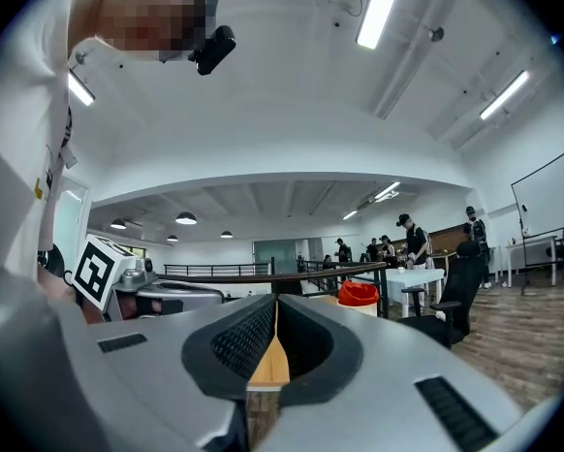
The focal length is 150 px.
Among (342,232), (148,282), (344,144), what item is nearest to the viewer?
(148,282)

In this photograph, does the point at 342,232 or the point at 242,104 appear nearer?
the point at 242,104

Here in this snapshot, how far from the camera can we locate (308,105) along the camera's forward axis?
6.496 feet

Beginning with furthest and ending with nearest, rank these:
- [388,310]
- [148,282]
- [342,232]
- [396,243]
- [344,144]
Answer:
[342,232]
[396,243]
[344,144]
[388,310]
[148,282]

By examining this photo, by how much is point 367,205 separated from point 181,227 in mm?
8477

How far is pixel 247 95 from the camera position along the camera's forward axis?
1972 mm

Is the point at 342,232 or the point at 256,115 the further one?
the point at 342,232

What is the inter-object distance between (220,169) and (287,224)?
5570 mm

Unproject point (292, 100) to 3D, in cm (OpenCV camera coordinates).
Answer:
(17.9, -207.6, 198.1)

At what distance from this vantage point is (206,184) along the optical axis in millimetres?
1758

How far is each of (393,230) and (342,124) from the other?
5053 mm

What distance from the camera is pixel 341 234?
278.82 inches

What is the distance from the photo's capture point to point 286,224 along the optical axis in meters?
7.095

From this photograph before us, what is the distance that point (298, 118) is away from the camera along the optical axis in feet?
6.234

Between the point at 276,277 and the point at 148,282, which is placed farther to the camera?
the point at 276,277

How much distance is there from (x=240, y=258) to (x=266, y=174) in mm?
5976

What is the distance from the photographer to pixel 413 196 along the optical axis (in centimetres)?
403.8

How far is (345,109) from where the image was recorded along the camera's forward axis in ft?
6.635

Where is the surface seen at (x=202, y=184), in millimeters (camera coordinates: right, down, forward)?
(-1053, -545, 1749)

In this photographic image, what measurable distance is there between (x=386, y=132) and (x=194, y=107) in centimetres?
337.0

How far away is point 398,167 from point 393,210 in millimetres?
4181

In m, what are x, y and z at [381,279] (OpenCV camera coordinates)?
(1.196, 0.647, 1.519)

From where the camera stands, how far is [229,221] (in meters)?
6.983
